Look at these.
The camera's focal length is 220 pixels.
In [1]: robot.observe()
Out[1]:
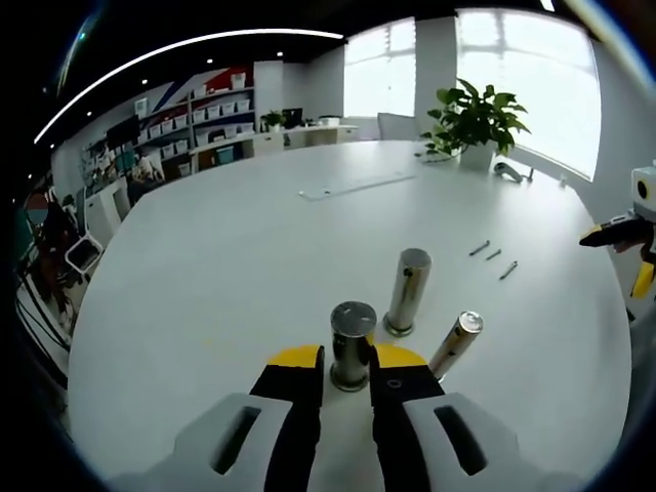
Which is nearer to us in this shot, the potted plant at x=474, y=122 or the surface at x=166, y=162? It looks like the potted plant at x=474, y=122 is nearer.
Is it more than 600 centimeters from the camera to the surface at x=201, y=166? No
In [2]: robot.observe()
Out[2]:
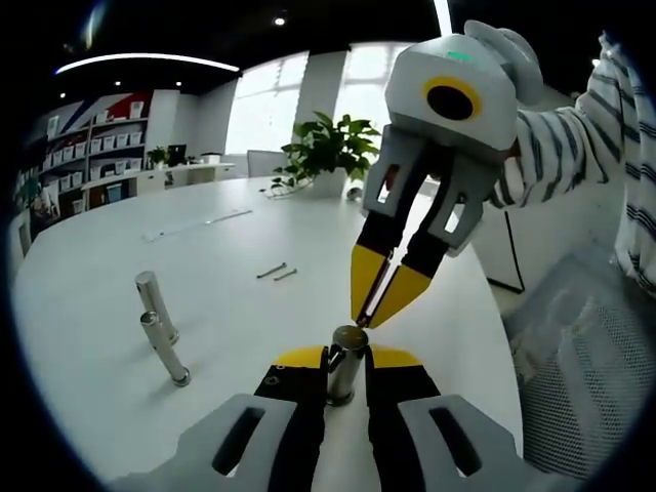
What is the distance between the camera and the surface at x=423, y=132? I'd say 11.0 centimeters.
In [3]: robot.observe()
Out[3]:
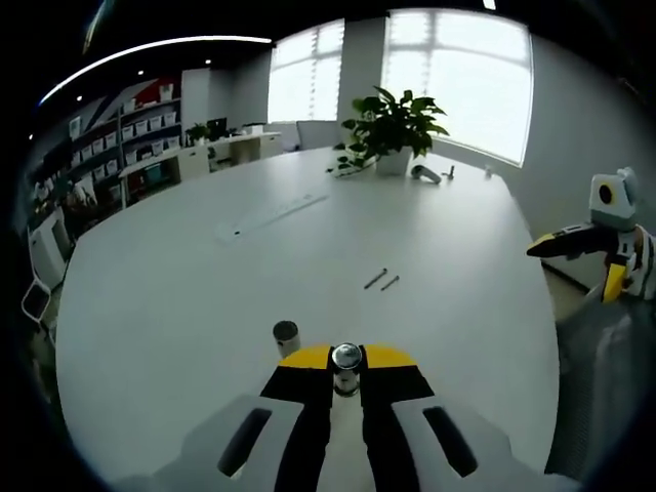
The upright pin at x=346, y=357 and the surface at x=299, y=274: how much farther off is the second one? Approximately 20.3 centimeters.
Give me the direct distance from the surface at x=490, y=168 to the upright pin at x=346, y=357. Roughly 174.4 centimeters.
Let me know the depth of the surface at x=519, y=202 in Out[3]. 169.3 centimeters or so.
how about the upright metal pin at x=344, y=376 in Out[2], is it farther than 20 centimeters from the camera No
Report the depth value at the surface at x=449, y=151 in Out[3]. About 197.7 centimeters.
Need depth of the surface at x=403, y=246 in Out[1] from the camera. Roughly 24.2 centimeters from the viewpoint.
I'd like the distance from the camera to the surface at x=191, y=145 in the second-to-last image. About 394.3 centimeters from the camera.
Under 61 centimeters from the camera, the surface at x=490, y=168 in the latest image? No
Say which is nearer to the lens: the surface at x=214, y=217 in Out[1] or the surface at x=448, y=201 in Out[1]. The surface at x=214, y=217 in Out[1], I think.
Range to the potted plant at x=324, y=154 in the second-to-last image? It's about 78.3 centimeters away.
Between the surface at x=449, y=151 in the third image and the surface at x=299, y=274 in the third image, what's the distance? Roughly 235.3 centimeters.
